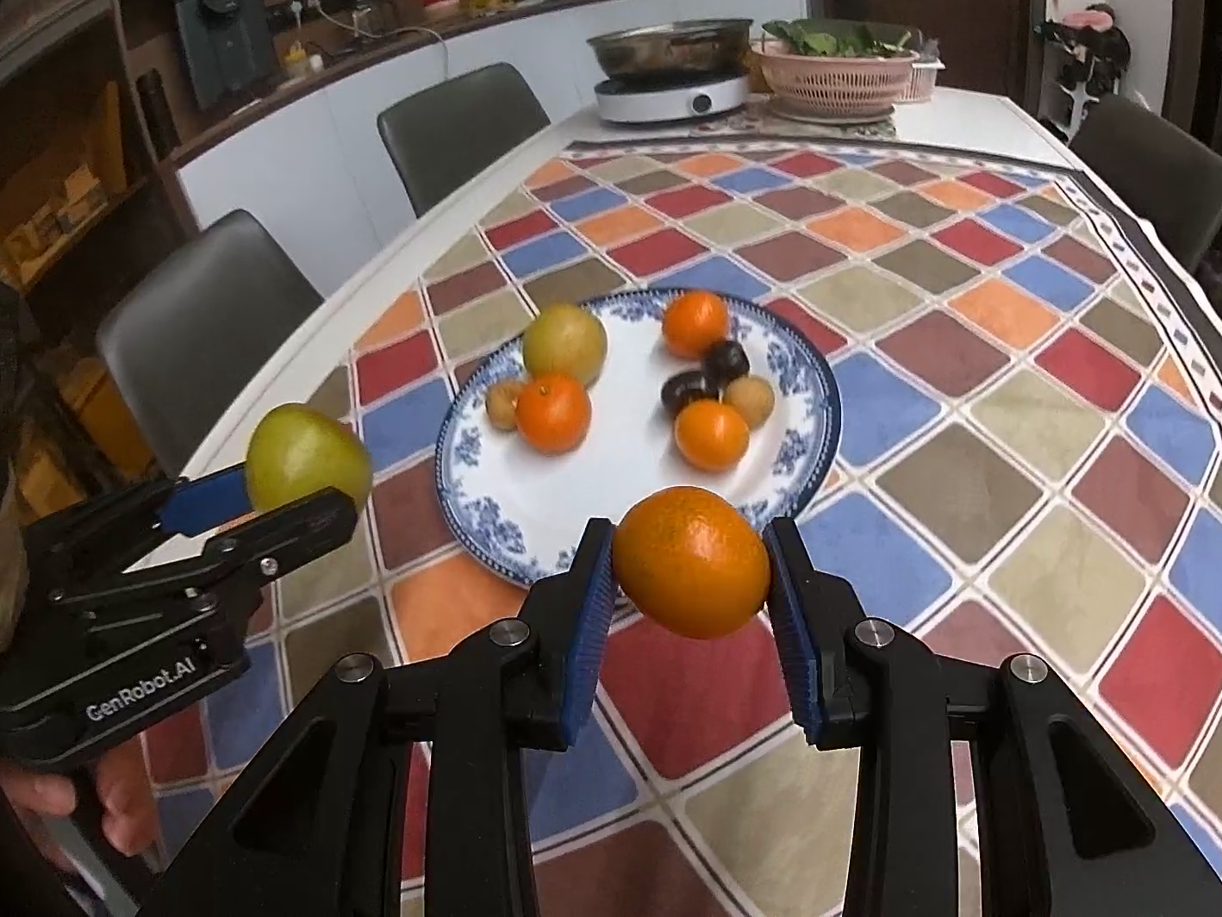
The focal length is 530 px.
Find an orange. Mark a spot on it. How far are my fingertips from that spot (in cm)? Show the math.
Where the fingertips would meet: pixel (694, 536), depth ≈ 12.9 cm
Orange: pixel (691, 560), depth ≈ 9.9 cm
Forward = object depth - fingertip depth = 9.9 - 12.9 = -3.0 cm
Right of the fingertips ≈ -0.1 cm
Down from the fingertips ≈ -0.4 cm
Total distance = √(forward² + right² + down²) = √((-3.0)² + (-0.1)² + (-0.4)²) = 3.0 cm
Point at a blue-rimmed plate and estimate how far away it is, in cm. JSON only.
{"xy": [803, 452], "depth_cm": 24.0}
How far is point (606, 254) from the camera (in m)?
0.428
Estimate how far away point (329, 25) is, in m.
0.994
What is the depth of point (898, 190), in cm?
47.7
